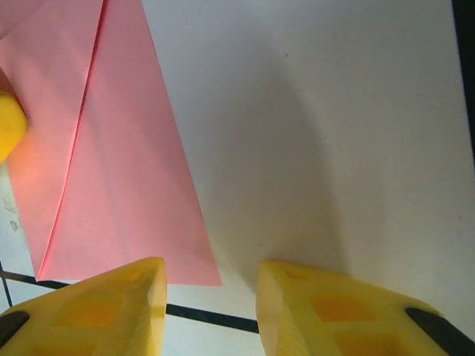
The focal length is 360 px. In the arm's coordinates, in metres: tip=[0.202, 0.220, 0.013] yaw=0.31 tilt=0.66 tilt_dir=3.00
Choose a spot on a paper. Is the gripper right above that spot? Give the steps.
Paper: at (42, 1)
Going straight down, the gripper lands at: (223, 266)
Gap right in the picture ≈ -0.069 m
Gap up in the picture ≈ 0.078 m
Picture right, in the arm's axes = (cos(yaw), sin(yaw)) = (cos(0.31), sin(0.31)) = (0.952, 0.305)
Picture up, in the arm's axes = (-sin(yaw), cos(yaw)) = (-0.305, 0.952)
Move = gap right × picture right + gap up × picture up = -0.069 × (0.952, 0.305) + 0.078 × (-0.305, 0.952) = (-0.089, 0.053) m
Goal = tip + move = (0.202, 0.220) + (-0.089, 0.053) = (0.113, 0.273) m
Length of the move = √((-0.089)² + 0.053²) = 0.104 m
Lined up (within 0.02 m)? 0.104 ≥ 0.02, so no
